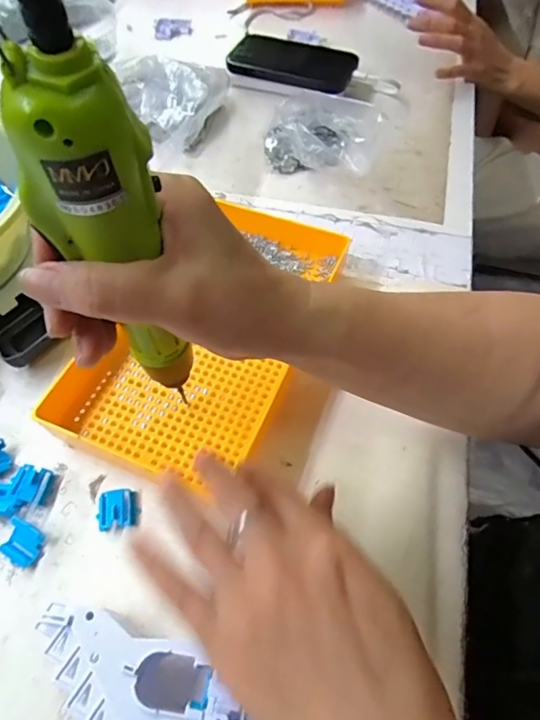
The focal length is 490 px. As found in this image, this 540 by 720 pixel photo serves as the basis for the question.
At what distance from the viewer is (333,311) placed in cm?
24.4

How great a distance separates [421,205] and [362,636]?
0.415 m

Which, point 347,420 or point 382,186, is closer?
point 347,420

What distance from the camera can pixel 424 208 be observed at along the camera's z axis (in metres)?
0.489

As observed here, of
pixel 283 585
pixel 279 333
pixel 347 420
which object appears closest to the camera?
pixel 283 585

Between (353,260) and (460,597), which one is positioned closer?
(460,597)

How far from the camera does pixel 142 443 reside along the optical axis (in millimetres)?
349

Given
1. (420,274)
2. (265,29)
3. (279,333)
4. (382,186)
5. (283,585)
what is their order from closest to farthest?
(283,585) < (279,333) < (420,274) < (382,186) < (265,29)

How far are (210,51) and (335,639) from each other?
2.379ft

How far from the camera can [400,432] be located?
1.182 ft

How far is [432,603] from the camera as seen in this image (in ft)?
0.987

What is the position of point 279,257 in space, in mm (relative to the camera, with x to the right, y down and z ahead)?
(8, -91, 437)

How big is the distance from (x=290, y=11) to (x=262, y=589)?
0.770 metres

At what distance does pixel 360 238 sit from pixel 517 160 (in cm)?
37.7

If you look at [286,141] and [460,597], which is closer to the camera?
[460,597]

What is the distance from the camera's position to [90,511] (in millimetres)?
335

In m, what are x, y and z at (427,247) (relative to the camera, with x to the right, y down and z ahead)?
(0.147, -0.105, 0.461)

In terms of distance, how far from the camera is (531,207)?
682 mm

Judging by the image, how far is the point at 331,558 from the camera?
204 mm

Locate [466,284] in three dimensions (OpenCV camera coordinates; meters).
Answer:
(0.174, -0.067, 0.437)

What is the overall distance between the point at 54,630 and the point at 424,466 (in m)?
0.252

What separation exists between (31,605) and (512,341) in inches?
12.74

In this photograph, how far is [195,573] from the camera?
0.224 meters
